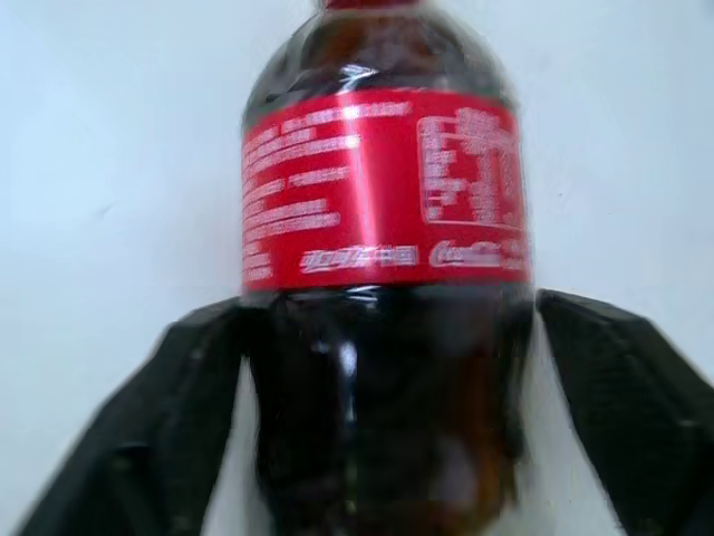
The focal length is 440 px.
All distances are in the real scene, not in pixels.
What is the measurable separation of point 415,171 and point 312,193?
0.060ft

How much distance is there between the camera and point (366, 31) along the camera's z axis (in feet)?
0.28

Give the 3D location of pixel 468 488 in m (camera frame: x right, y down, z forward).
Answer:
(0.020, 0.037, 0.073)

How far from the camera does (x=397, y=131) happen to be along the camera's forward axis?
7.6cm

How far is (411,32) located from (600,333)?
6.5cm

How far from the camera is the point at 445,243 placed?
75 mm

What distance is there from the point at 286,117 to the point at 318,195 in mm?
17

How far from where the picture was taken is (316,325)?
2.98 inches

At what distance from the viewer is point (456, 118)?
3.10 inches

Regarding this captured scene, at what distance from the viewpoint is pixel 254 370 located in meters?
0.09

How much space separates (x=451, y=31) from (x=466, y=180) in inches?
1.31

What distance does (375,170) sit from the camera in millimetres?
75

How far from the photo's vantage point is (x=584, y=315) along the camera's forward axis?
79mm

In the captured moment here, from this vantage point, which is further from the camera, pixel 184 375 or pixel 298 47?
pixel 298 47

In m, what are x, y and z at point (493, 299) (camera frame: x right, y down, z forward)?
(0.025, 0.006, 0.079)

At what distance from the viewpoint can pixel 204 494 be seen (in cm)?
7.1

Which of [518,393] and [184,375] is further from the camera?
[518,393]

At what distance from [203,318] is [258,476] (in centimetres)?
3.4

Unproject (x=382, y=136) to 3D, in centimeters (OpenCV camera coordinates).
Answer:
(0.5, -2.2, 7.6)
